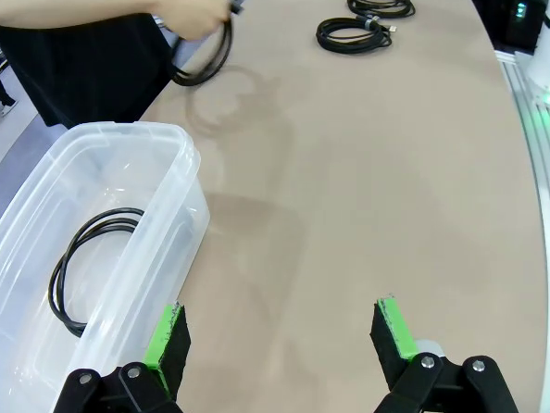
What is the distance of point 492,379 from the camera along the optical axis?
74mm

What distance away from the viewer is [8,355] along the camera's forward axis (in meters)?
0.279

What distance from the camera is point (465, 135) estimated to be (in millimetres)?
384

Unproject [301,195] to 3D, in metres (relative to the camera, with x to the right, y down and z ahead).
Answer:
(0.029, -0.012, 0.371)

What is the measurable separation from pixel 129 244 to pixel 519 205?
0.397 metres

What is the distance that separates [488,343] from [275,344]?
0.195 m

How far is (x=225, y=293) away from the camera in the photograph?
31.9cm

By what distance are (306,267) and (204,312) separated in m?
0.109

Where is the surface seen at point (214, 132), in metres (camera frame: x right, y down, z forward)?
(-0.086, -0.104, 0.462)

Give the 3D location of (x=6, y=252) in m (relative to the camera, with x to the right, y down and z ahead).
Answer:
(-0.303, 0.049, 0.289)

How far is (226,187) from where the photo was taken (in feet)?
1.305

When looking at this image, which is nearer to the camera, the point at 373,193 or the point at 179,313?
the point at 179,313

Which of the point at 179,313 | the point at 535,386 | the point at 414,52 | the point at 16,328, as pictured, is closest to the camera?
the point at 179,313

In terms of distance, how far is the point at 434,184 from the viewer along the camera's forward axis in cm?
34.9

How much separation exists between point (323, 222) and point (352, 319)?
4.22 inches

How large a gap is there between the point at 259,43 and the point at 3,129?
2761 mm

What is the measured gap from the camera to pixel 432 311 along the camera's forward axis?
27.0 centimetres

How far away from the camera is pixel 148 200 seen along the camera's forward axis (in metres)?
0.394

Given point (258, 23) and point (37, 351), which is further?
point (258, 23)

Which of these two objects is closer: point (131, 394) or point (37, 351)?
point (131, 394)

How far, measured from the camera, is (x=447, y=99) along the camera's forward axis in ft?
1.407

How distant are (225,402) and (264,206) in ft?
0.680

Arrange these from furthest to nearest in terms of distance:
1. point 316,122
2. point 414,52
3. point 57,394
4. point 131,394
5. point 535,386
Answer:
1. point 414,52
2. point 316,122
3. point 57,394
4. point 535,386
5. point 131,394
